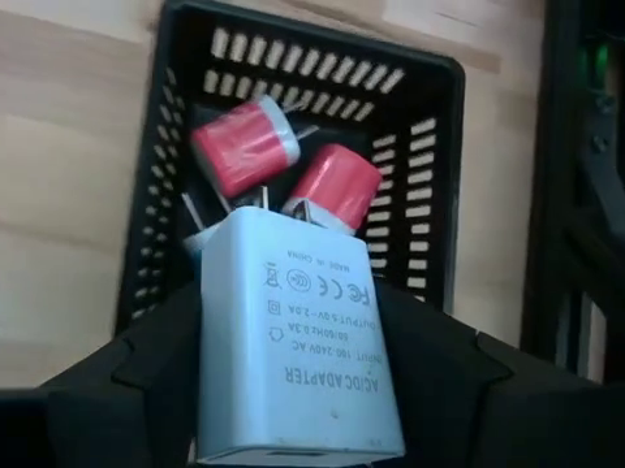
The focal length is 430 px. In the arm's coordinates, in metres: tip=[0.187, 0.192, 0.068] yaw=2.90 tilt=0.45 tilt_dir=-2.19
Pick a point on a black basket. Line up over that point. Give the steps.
Black basket: at (379, 91)
Where the gripper would land: (295, 303)
Offset right in the image ≈ 0.050 m
Offset up in the image ≈ 0.079 m
Image right, in the arm's axes = (cos(yaw), sin(yaw)) = (cos(2.90), sin(2.90)) = (-0.971, 0.239)
Image up, in the arm's axes = (-sin(yaw), cos(yaw)) = (-0.239, -0.971)
Move = offset right * image right + offset up * image up = 0.050 * (-0.971, 0.239) + 0.079 * (-0.239, -0.971) = (-0.067, -0.065) m
Target = tip + move = (0.187, 0.192) + (-0.067, -0.065) = (0.120, 0.127) m
Distance to move = sqrt((-0.067)^2 + (-0.065)^2) = 0.093 m
Lined up to begin with (within 0.02 m)? 0.093 >= 0.02, so no
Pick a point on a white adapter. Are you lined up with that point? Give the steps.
White adapter: at (298, 410)
Where the gripper would land: (295, 303)
Offset right in the image ≈ -0.009 m
Offset up in the image ≈ -0.015 m
Image right, in the arm's axes = (cos(yaw), sin(yaw)) = (cos(2.90), sin(2.90)) = (-0.971, 0.239)
Image up, in the arm's axes = (-sin(yaw), cos(yaw)) = (-0.239, -0.971)
Move = offset right * image right + offset up * image up = -0.009 * (-0.971, 0.239) + (-0.015) * (-0.239, -0.971) = (0.012, 0.012) m
Target = tip + move = (0.187, 0.192) + (0.012, 0.012) = (0.199, 0.204) m
Distance to move = sqrt(0.012^2 + 0.012^2) = 0.017 m
Lined up (within 0.02 m)? 0.017 < 0.02, so yes
